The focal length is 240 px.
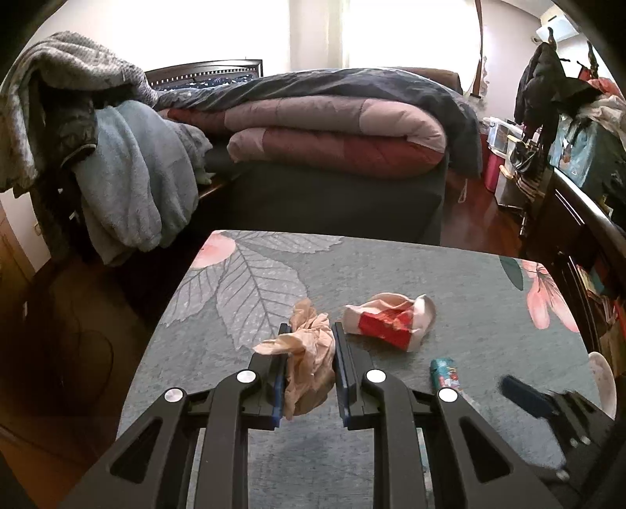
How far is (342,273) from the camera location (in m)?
0.264

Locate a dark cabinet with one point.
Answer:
(579, 219)

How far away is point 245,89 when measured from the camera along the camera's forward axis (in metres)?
0.499

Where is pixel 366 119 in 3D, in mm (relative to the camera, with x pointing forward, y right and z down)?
(394, 113, -294)

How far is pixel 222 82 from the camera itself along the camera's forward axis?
4.781ft

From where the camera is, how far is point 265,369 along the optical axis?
0.082 m

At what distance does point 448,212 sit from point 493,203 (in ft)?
2.369

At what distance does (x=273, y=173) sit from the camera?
574 mm

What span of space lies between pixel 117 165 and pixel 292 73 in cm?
46.1

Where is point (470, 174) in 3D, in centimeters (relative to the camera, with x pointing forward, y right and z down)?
(40.6, 35.1, -20.5)

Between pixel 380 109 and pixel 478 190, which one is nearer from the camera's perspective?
pixel 380 109

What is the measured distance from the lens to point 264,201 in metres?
0.642

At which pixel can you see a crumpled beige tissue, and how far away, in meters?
(307, 352), 0.086 meters

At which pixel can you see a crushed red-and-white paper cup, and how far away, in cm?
[393, 321], 17.4 cm

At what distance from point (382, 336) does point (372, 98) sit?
454 millimetres

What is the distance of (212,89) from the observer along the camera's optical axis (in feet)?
1.916

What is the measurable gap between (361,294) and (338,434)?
0.140 metres

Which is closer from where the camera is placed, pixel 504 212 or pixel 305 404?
pixel 305 404

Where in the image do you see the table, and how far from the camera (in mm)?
[489, 313], 216 mm

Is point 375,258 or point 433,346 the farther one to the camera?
point 375,258

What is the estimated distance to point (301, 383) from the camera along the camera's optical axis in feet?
0.283
